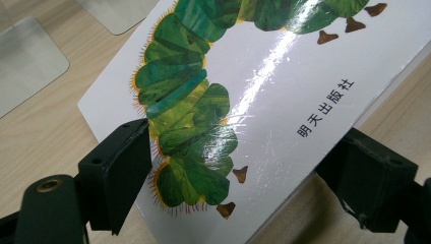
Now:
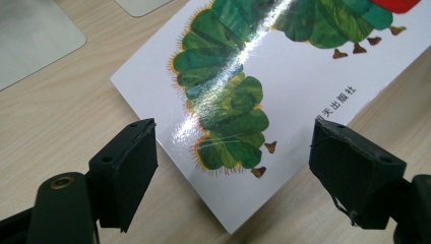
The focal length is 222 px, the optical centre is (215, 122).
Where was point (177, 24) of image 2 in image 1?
[139, 35]
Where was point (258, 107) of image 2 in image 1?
[224, 121]
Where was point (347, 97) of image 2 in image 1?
[341, 94]
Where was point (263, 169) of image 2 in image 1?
[232, 205]
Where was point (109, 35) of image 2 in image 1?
[90, 57]
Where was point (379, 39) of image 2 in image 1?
[383, 5]
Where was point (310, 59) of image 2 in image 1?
[287, 51]
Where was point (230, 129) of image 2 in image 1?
[190, 153]
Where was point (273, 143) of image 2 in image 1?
[244, 169]
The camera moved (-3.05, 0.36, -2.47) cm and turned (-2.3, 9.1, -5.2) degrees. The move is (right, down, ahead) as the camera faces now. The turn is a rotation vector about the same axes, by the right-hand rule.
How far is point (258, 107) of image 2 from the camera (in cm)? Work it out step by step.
In image 1: (224, 121)
Lens distortion: small
With the camera's turn undone = (224, 121) rotated by (2.3, -9.1, 5.2) degrees = (189, 111)
Parallax in x = 189 - 258 = -69 px
Pixels from centre = 189 - 215 = -26 px
Depth = (focal length * move right - pixels from centre * move ahead) / parallax = (222 * (-3.05) - (-26) * (-2.47)) / (-69) = (-677.1 - 64.22) / (-69) = -741.32 / (-69) = 10.7 cm
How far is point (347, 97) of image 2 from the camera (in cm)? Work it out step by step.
In image 1: (341, 94)
Lens distortion: small
With the camera's turn undone = (341, 94) rotated by (2.3, -9.1, 5.2) degrees = (301, 97)
Parallax in x = 301 - 347 = -46 px
Pixels from centre = 301 - 215 = 86 px
Depth = (focal length * move right - pixels from centre * move ahead) / parallax = (222 * (-3.05) - 86 * (-2.47)) / (-46) = (-677.1 - (-212.42)) / (-46) = -464.68 / (-46) = 10.1 cm
